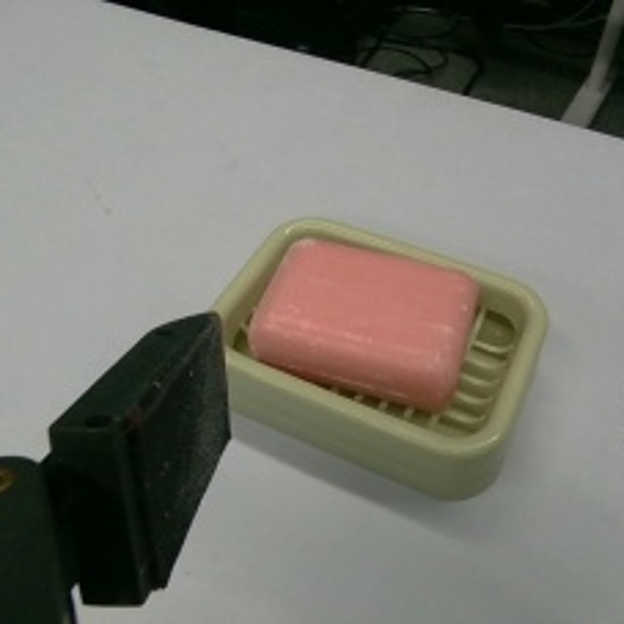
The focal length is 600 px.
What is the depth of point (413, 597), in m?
0.199
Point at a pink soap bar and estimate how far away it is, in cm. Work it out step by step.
Location: (364, 317)
Endpoints: (264, 294), (466, 347)
Apparent span = sqrt((466 - 264)^2 + (347 - 294)^2) = 209 px
Real span: about 7.5 cm
Depth = focal length * real span / apparent span = 600 * 7.5 / 209 = 21.5 cm
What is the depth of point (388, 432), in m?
0.201
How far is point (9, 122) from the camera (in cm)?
36.0
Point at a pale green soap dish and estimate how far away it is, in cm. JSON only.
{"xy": [435, 452], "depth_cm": 19.7}
